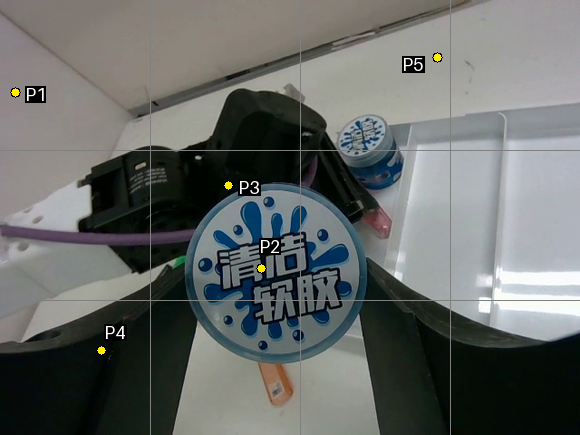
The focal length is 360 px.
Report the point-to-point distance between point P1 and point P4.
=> 93.3 cm
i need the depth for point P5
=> 51.3 cm
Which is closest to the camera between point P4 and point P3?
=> point P4
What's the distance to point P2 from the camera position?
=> 12.4 cm
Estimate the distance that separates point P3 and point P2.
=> 13.4 cm
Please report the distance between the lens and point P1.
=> 75.7 cm
